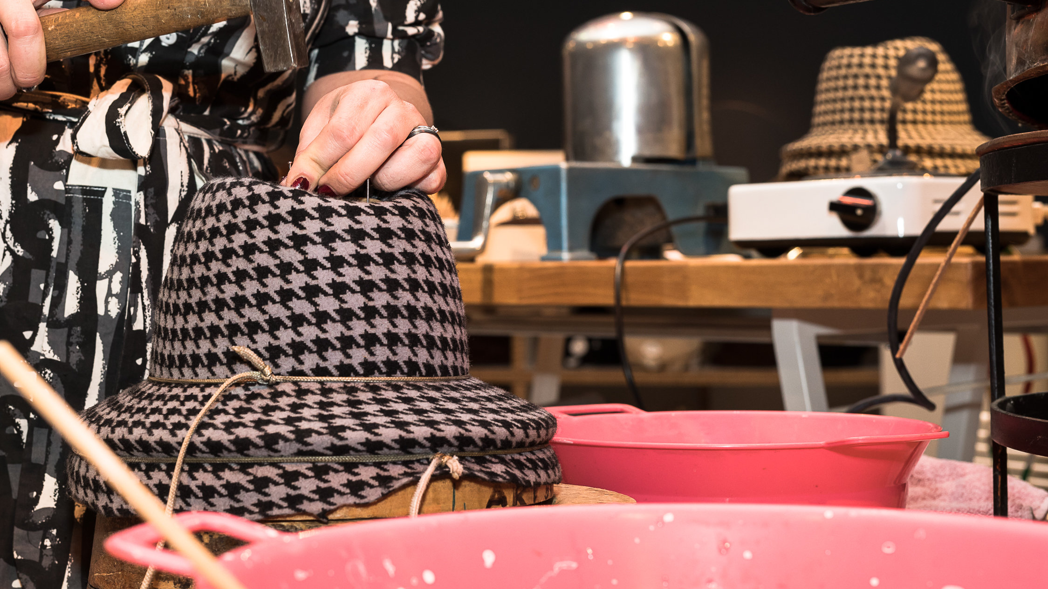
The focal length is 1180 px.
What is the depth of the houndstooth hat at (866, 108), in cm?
187.6
